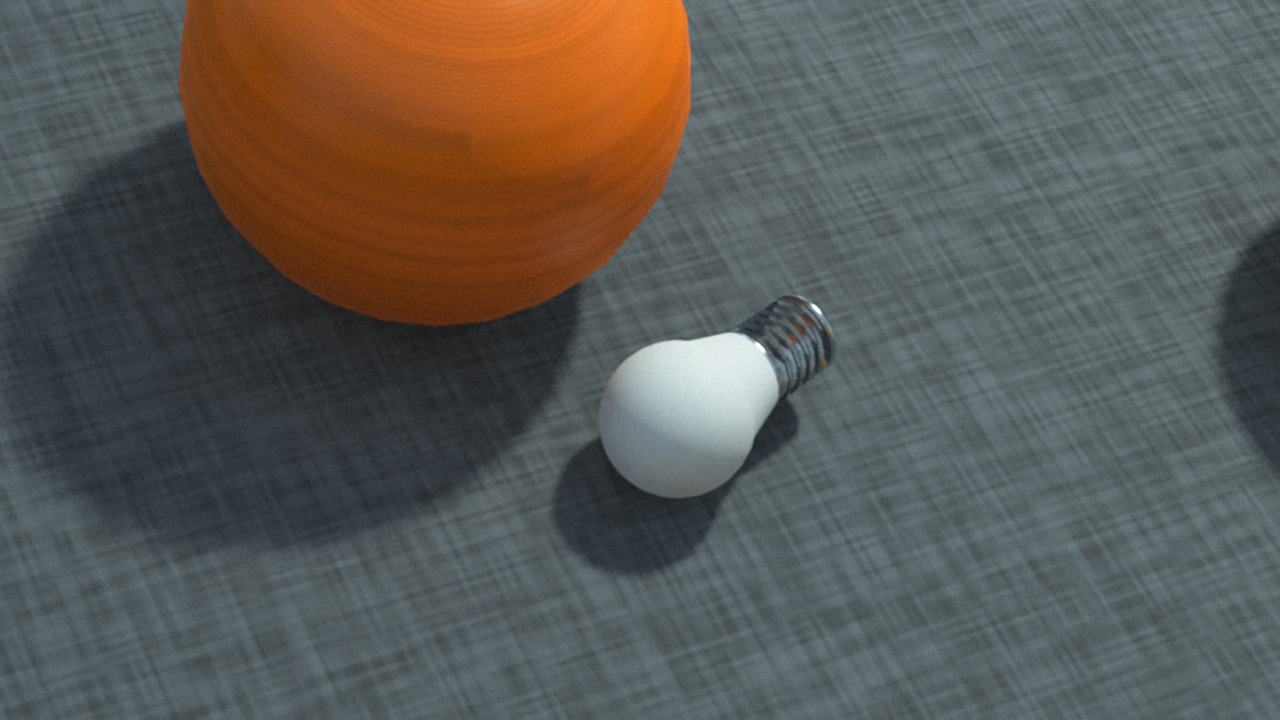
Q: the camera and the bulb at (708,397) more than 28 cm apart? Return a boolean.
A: true
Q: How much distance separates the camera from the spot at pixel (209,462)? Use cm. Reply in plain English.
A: Looks like 46.8 cm.
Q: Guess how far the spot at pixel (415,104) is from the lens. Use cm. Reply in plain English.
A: Looks like 43.7 cm.
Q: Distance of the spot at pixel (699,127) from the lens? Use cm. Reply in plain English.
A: Looks like 52.8 cm.
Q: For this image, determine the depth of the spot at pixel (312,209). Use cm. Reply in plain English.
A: Estimated at 44.8 cm.
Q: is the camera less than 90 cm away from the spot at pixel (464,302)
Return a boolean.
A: true
